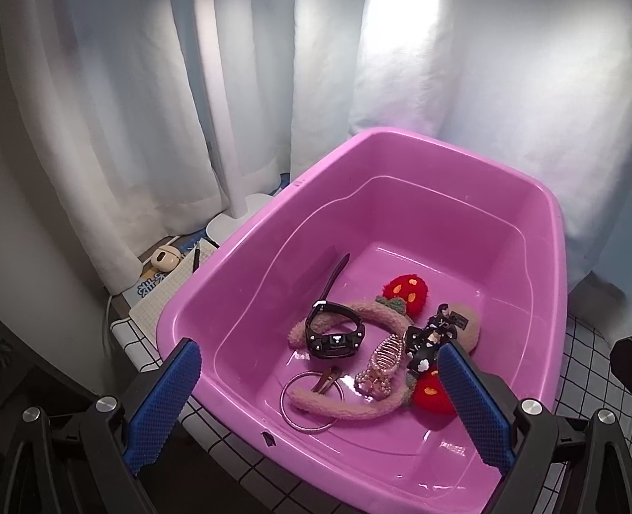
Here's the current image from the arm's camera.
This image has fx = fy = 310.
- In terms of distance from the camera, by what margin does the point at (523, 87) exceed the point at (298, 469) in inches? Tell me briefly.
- 6 in more distance.
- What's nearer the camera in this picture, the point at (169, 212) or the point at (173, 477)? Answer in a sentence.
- That would be the point at (169, 212).
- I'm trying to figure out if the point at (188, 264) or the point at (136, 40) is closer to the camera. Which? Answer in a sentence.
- The nearer one is the point at (136, 40).
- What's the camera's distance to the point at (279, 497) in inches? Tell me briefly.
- Around 9 in.
